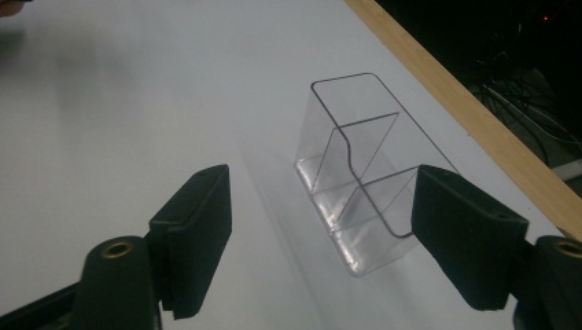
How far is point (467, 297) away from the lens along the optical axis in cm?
7.6

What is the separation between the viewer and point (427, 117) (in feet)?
1.289

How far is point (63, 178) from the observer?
26.2cm

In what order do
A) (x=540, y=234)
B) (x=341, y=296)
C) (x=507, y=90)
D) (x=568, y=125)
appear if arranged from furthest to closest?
(x=507, y=90), (x=568, y=125), (x=540, y=234), (x=341, y=296)

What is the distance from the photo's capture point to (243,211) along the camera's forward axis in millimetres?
271

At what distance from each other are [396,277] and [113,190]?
25.9cm

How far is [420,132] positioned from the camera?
0.228 metres

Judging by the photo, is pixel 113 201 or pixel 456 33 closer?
pixel 113 201

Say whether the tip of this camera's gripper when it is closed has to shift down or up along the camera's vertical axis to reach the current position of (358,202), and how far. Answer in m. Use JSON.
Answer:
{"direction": "down", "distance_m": 0.020}

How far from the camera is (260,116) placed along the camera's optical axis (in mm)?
347

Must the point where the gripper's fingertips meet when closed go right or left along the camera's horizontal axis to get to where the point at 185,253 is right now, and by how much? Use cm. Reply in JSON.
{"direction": "left", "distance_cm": 3.2}

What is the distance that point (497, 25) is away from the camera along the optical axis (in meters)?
1.456

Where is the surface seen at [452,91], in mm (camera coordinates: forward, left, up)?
(464, -253, 114)

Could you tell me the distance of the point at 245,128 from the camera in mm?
331

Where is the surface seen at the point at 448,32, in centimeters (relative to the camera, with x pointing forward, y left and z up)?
(147.0, -78.2, 65.6)

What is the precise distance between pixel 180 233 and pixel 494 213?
0.071 metres

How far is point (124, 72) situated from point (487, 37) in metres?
1.766

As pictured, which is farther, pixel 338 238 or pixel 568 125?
pixel 568 125

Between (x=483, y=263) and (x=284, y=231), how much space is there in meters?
0.205

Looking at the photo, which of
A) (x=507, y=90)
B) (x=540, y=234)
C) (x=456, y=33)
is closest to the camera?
(x=540, y=234)

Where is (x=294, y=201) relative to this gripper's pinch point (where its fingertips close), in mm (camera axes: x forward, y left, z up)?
(173, 5, -28)

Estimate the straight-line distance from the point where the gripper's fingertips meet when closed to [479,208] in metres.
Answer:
0.055

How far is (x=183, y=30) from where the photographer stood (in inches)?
16.65

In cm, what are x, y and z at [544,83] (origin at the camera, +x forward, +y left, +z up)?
(187.2, -160.4, 51.5)

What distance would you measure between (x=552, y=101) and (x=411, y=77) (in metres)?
1.955

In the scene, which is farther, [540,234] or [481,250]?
[540,234]

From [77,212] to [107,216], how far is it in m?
0.024
